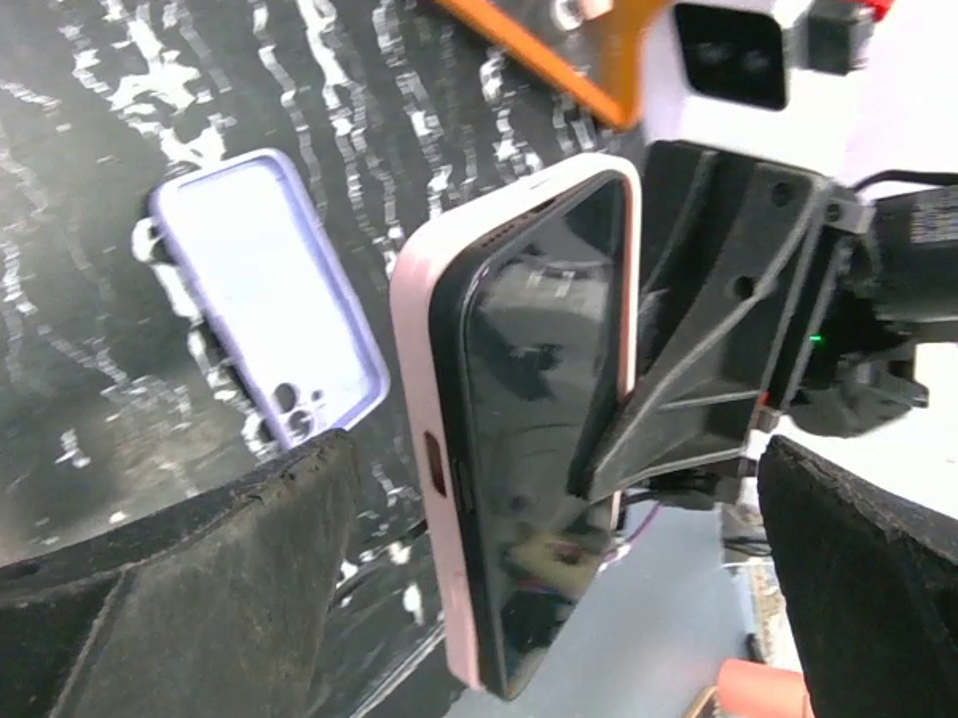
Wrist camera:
With the lilac case located at (x=233, y=213) as the reference, the phone located at (x=515, y=292) lies to the right in the picture.
Pushing the lilac case located at (x=233, y=213) to the phone located at (x=515, y=292) moves it, in depth from the camera, closer
